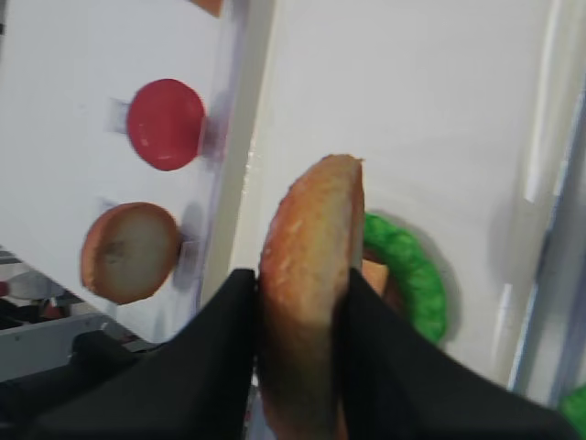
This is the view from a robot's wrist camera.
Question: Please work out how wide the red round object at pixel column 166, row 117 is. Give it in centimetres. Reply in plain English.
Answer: Just about 6.3 cm.

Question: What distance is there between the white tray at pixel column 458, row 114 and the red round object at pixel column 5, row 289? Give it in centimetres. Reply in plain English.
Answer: About 99.6 cm, straight-line.

